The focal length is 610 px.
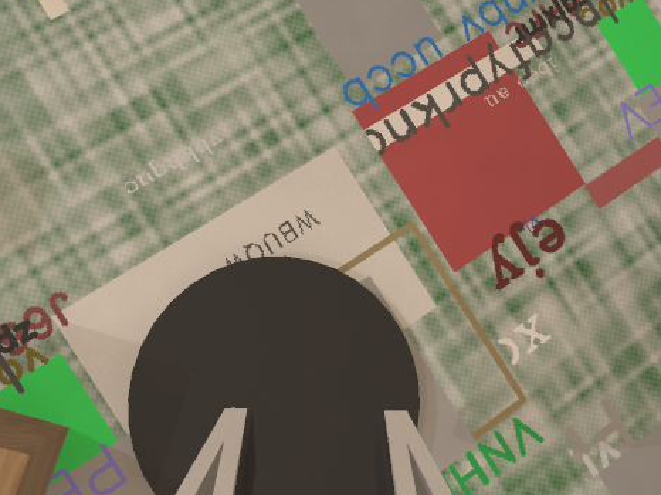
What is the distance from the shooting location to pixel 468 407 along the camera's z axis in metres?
0.21

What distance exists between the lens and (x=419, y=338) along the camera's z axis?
21.0 cm

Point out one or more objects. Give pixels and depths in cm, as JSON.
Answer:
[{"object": "coaster", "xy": [294, 383], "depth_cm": 19.5}]

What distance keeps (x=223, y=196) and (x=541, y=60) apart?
0.13m

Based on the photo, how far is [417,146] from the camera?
0.720 ft

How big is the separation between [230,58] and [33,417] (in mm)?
132

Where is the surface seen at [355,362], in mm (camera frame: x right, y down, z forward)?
(8, 38, 200)

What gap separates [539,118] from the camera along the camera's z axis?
0.23 meters

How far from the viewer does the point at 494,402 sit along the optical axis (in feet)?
0.70

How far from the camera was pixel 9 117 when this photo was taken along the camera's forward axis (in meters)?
0.19

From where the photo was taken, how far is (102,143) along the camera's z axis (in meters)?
0.20

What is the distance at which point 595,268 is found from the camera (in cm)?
22.7

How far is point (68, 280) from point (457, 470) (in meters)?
0.14

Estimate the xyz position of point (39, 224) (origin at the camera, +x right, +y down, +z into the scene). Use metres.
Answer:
(-0.092, -0.007, 0.190)

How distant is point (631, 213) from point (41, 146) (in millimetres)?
209
